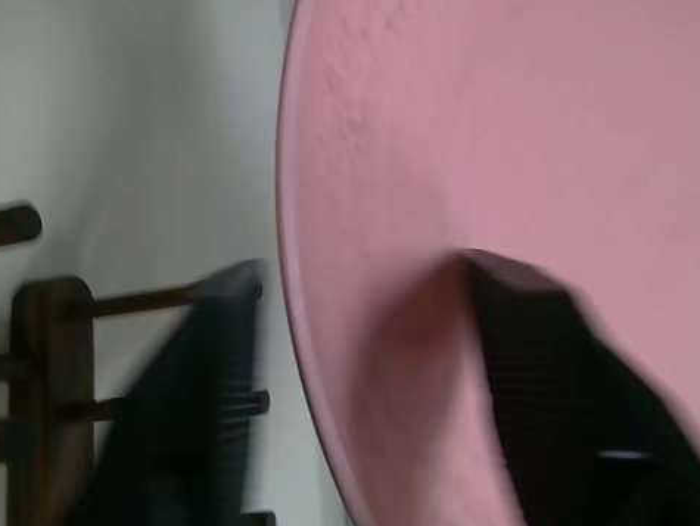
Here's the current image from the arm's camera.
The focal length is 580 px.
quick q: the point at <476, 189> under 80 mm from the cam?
no

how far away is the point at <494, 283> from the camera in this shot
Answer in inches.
It's roughly 3.6 in from the lens.

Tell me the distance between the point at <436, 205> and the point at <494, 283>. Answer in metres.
roughly 0.025 m

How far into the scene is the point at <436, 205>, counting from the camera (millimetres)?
111 mm.

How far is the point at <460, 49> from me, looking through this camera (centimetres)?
11.7 cm from the camera.

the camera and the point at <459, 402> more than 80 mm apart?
yes

